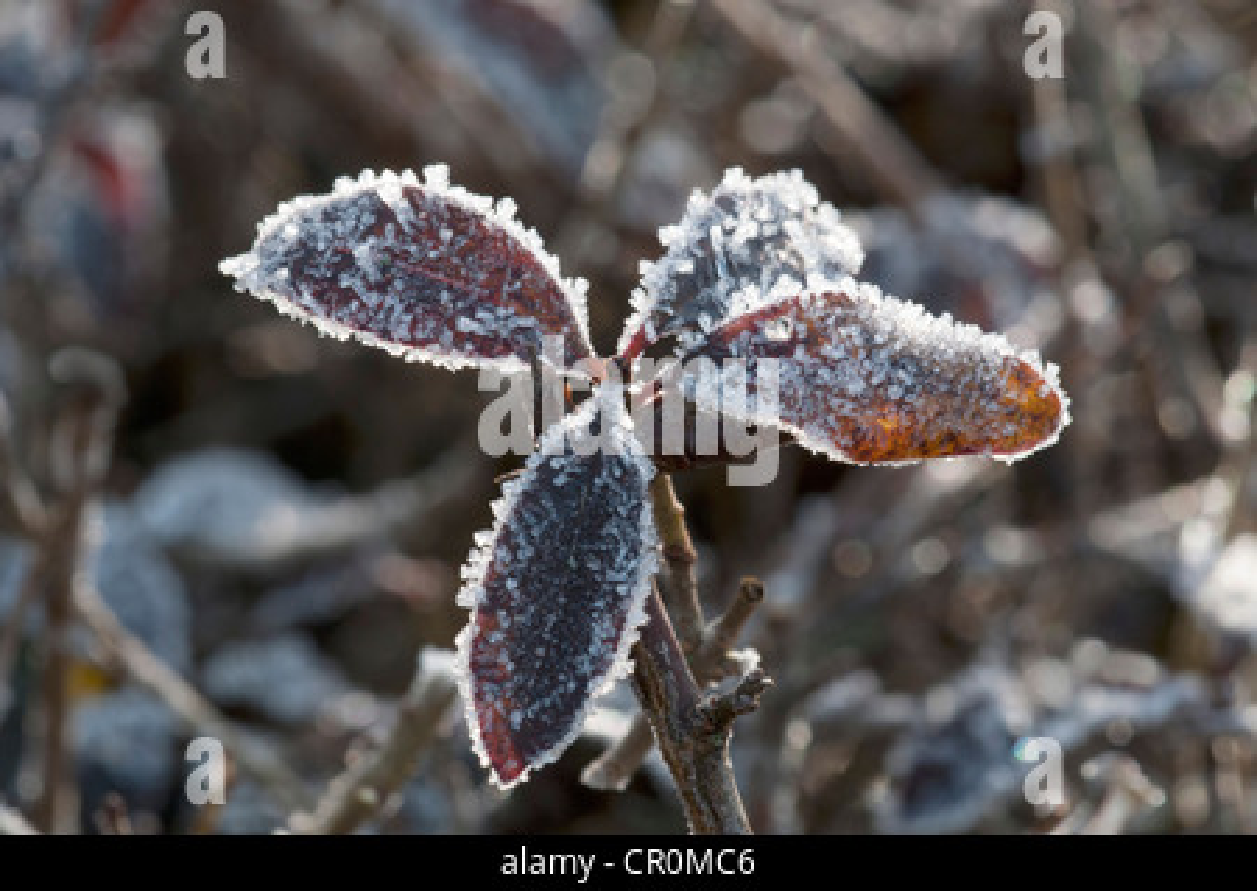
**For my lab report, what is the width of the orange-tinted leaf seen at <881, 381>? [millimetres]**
15

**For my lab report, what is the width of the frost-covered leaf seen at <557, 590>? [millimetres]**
16

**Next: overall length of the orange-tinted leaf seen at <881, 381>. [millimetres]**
34

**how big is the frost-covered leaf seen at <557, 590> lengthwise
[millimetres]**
37

